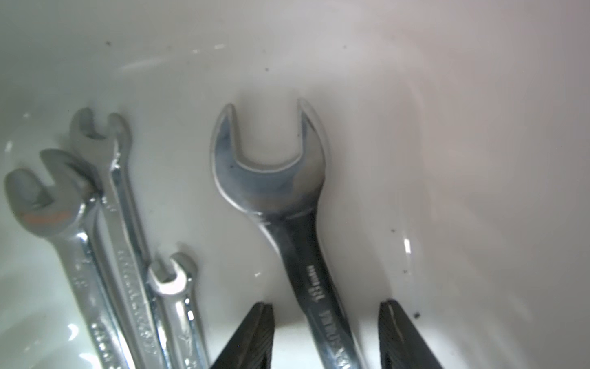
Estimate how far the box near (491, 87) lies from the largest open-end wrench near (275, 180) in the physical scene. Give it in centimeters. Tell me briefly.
The largest open-end wrench near (275, 180) and the box near (491, 87) are 6.7 cm apart.
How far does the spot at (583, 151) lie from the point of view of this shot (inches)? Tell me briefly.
Looking through the camera, the spot at (583, 151) is about 2.7 in away.
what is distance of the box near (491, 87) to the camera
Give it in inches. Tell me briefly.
The box near (491, 87) is at a depth of 2.7 in.
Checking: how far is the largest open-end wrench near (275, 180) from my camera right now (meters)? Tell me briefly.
The estimated depth of the largest open-end wrench near (275, 180) from the camera is 0.084 m.
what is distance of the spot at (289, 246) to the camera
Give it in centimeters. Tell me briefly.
Seen from the camera, the spot at (289, 246) lies at a depth of 9.0 cm.
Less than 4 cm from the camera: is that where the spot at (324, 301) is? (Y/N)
N
